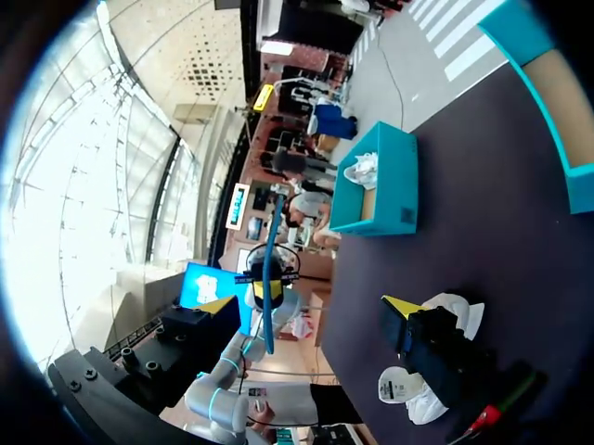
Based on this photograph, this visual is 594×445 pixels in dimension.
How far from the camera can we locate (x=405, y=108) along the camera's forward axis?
5.748ft

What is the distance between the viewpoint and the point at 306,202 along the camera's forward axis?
2072 mm

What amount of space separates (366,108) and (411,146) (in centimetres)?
322.8

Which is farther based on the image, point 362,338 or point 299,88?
point 299,88

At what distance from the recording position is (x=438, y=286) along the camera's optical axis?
1.138ft

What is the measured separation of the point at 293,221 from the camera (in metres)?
2.231

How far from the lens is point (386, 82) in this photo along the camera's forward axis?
219.5 cm

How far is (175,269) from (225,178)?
3719 millimetres

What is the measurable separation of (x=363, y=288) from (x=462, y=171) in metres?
0.527

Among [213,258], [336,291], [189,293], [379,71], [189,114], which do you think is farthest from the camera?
[213,258]

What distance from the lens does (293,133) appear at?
628.3 centimetres

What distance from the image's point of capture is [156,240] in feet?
15.023

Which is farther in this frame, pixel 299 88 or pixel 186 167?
pixel 186 167

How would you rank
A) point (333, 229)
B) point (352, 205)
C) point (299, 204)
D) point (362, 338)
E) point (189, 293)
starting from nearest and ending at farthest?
point (362, 338) → point (333, 229) → point (352, 205) → point (189, 293) → point (299, 204)

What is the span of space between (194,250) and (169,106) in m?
4.853

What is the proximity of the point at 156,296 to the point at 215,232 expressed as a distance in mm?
3200

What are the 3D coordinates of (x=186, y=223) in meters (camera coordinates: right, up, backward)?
(-4.043, 0.137, -5.483)

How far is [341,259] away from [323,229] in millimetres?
1174

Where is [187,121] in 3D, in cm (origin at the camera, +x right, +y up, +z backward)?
(-388.3, 336.2, -461.0)

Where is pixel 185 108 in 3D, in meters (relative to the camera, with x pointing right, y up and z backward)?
(-4.018, 3.876, -4.457)

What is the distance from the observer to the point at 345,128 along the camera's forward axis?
10.651ft

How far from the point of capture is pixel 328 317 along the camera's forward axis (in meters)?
0.989

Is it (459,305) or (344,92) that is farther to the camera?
(344,92)
